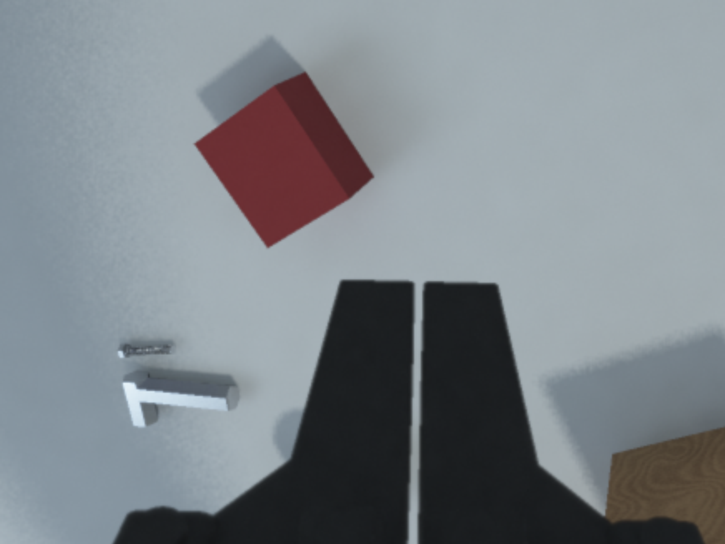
1. Distance, the hex key seen at (173, 393) to the block seen at (285, 158) (mm)? Reply in plain English.
That's roughly 102 mm.
2. Of the two, point (182, 341) and point (589, 298), which is closest to the camera? Reply in plain English.
Point (589, 298) is in front.
3. Along the viewing direction, how far away is the bolt seen at (143, 350) (mm)? Reply in plain English.
271 mm.
